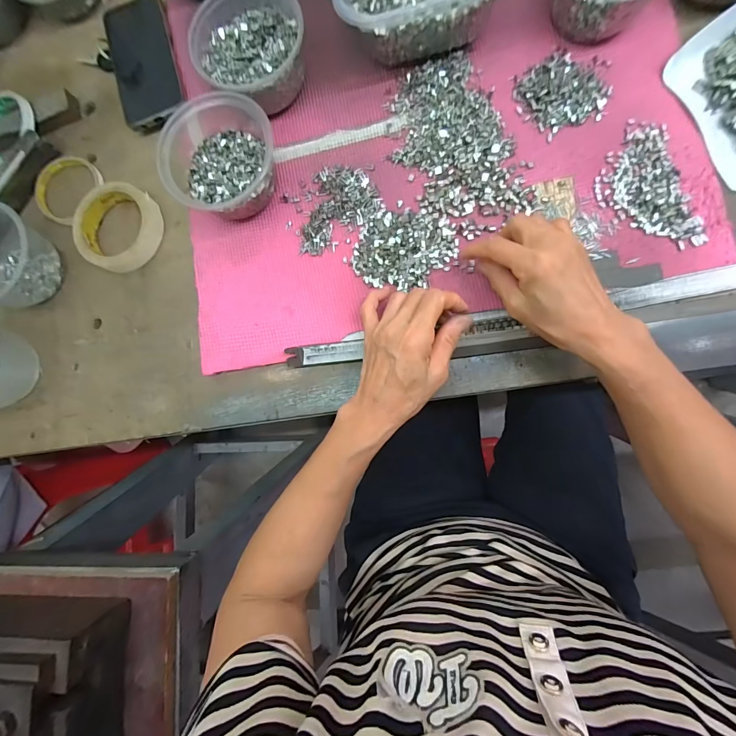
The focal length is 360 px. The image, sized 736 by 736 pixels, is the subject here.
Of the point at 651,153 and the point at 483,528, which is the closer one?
the point at 651,153

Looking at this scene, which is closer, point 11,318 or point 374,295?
point 374,295

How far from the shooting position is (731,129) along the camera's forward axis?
33.3 cm

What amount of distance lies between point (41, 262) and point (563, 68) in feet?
2.002

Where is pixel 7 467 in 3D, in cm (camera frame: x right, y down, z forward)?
(-67.5, 18.5, 67.1)

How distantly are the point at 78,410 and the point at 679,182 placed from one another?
66.5 cm

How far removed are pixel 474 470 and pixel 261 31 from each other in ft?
1.973

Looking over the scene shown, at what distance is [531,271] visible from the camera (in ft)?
0.895

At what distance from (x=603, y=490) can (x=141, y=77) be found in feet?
2.849

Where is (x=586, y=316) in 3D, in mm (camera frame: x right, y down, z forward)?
(165, -39, 271)

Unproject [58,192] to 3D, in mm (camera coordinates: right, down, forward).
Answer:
(-388, -220, 449)

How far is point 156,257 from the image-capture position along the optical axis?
0.419 m

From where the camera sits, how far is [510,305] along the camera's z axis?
0.304m

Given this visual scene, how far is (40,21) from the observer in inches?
18.72

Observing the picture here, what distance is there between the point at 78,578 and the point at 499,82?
73.4 centimetres

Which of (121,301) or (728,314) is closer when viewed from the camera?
(728,314)

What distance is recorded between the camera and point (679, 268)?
332 millimetres

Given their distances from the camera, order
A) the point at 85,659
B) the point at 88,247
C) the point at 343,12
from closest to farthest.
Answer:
the point at 343,12, the point at 85,659, the point at 88,247

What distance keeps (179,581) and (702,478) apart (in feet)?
1.746

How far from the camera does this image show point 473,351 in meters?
0.349

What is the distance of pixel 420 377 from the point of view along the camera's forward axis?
299mm

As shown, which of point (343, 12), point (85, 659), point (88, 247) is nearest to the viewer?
point (343, 12)

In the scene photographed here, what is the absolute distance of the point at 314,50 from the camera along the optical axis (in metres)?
0.409
